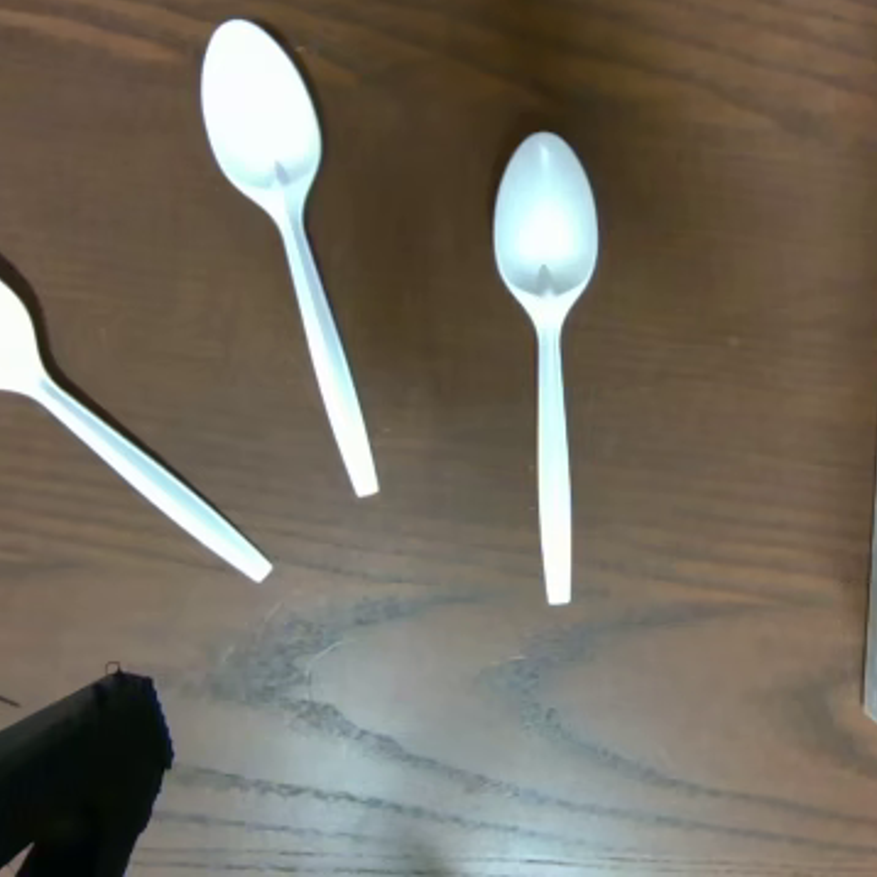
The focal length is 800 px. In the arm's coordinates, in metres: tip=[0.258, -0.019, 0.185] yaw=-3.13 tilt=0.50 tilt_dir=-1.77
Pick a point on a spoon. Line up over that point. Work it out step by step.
Spoon: pixel (545, 219)
Going straight down, the gripper lands at: (458, 546)
Offset right in the image ≈ 0.028 m
Offset up in the image ≈ 0.119 m
Image right, in the arm's axes = (cos(yaw), sin(yaw)) = (cos(-3.13), sin(-3.13)) = (-1.000, -0.012)
Image up, in the arm's axes = (-sin(yaw), cos(yaw)) = (0.012, -1.000)
Move = offset right × image right + offset up × image up = 0.028 × (-1.000, -0.012) + 0.119 × (0.012, -1.000) = (-0.027, -0.119) m
Target = tip + move = (0.258, -0.019) + (-0.027, -0.119) = (0.231, -0.138) m
Length of the move = √((-0.027)² + (-0.119)²) = 0.122 m
Lined up already (within 0.02 m)? 0.122 ≥ 0.02, so no
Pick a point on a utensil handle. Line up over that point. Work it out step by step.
Utensil handle: pixel (162, 488)
Going straight down, the gripper lands at: (458, 546)
Offset right in the image ≈ -0.105 m
Offset up in the image ≈ 0.021 m
Image right, in the arm's axes = (cos(yaw), sin(yaw)) = (cos(-3.13), sin(-3.13)) = (-1.000, -0.012)
Image up, in the arm's axes = (-sin(yaw), cos(yaw)) = (0.012, -1.000)
Move = offset right × image right + offset up × image up = -0.105 × (-1.000, -0.012) + 0.021 × (0.012, -1.000) = (0.105, -0.020) m
Target = tip + move = (0.258, -0.019) + (0.105, -0.020) = (0.363, -0.039) m
Length of the move = √(0.105² + (-0.020)²) = 0.107 m
Lined up already (within 0.02 m)? 0.107 ≥ 0.02, so no
